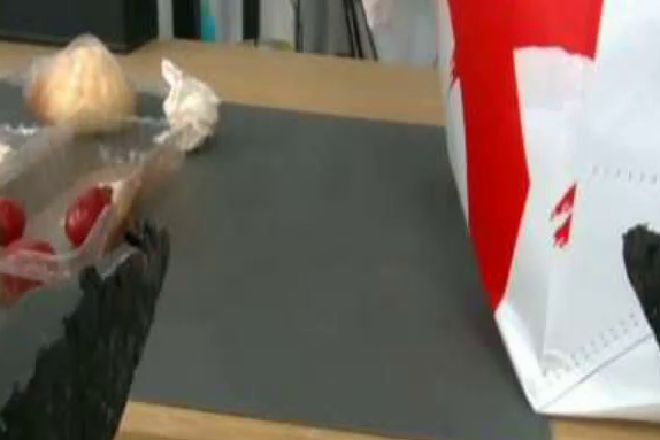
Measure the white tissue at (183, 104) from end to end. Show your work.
Physical size ≈ 4.9 cm
Endpoints: (163, 105), (217, 103)
Size in pixels = sqrt((217 - 163)^2 + (105 - 103)^2) = 54 px
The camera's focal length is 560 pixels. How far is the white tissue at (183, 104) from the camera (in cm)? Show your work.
Distance = focal length * physical size / size in pixels = 560 * 4.9 / 54 = 50.8 cm
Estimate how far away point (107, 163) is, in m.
0.485
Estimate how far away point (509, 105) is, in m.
0.272
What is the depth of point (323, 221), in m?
0.430
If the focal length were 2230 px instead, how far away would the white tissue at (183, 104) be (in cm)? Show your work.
Distance = focal length * physical size / size in pixels = 2230 * 4.9 / 54 = 202.4 cm
